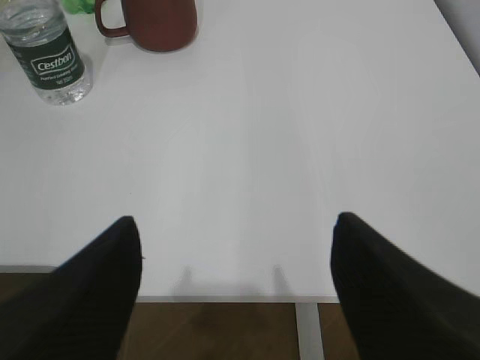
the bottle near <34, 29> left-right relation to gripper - left
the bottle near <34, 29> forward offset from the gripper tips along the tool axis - 26.6 cm
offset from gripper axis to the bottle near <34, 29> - 18.1 cm left, then 4.7 cm up
